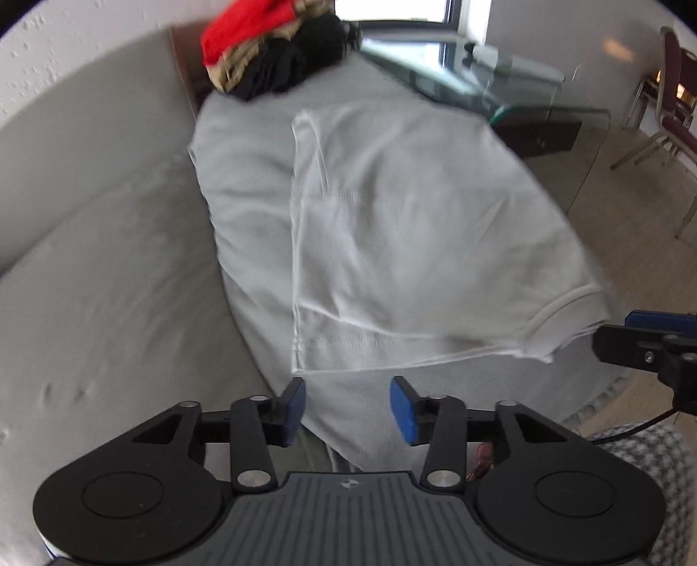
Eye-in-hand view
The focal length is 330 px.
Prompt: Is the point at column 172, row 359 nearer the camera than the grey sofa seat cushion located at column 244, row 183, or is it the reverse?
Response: The point at column 172, row 359, it seems.

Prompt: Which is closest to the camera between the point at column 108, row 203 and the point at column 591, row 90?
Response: Closer: the point at column 108, row 203

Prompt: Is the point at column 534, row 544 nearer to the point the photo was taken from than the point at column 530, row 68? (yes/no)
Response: Yes

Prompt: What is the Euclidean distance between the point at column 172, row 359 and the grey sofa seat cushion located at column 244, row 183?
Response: I'd say 21.4 cm.

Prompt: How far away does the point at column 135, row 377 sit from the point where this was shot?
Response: Approximately 24.0 cm.

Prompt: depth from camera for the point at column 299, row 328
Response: The depth is 23.1 cm.

